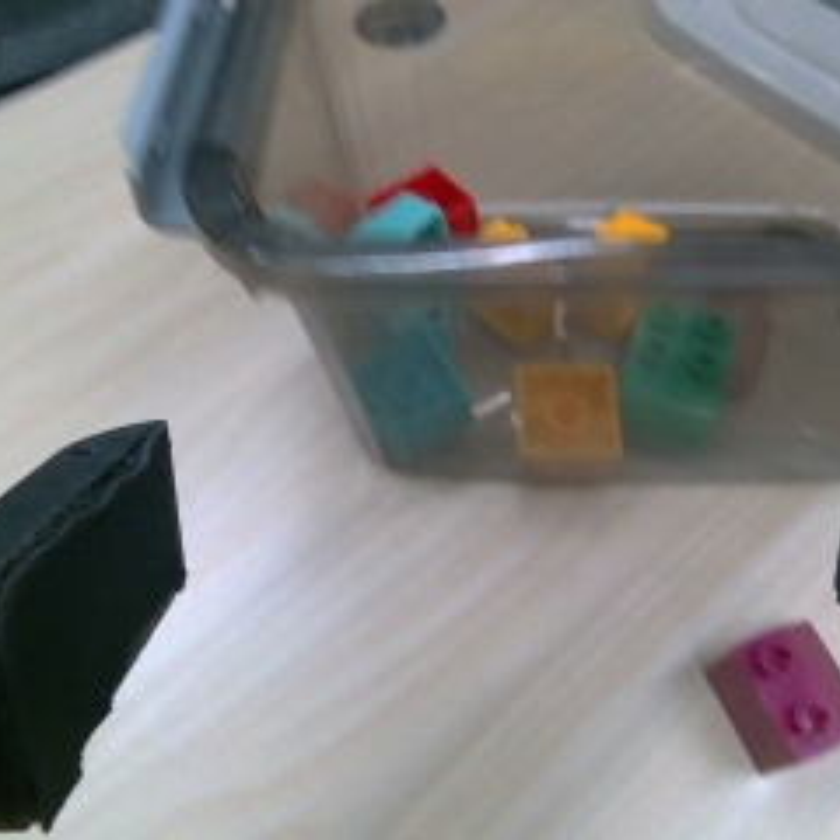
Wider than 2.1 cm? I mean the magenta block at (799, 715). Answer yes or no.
Yes
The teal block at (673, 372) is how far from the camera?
18.6 cm
